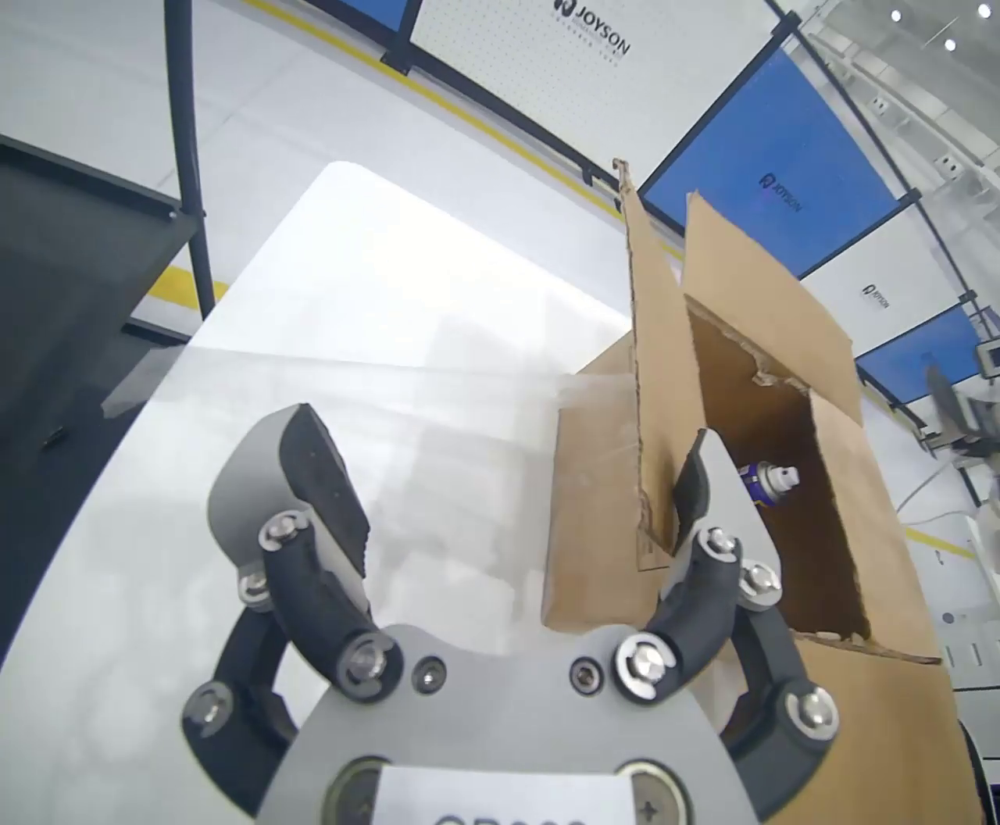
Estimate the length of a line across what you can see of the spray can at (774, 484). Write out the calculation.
Actual size ≈ 3.6 cm
Endpoints: (762, 462), (781, 497)
Size in pixels = √((781 - 762)² + (497 - 462)²) = 40 px
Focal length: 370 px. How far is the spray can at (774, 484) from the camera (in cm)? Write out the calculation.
Depth = focal length · actual size / size in pixels = 370 · 3.6 / 40 = 33.3 cm
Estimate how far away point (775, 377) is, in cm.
34.6
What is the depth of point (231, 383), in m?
0.250
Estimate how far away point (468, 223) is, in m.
1.488
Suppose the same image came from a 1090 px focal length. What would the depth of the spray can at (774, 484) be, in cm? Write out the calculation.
Depth = focal length · actual size / size in pixels = 1090 · 3.6 / 40 = 98.1 cm
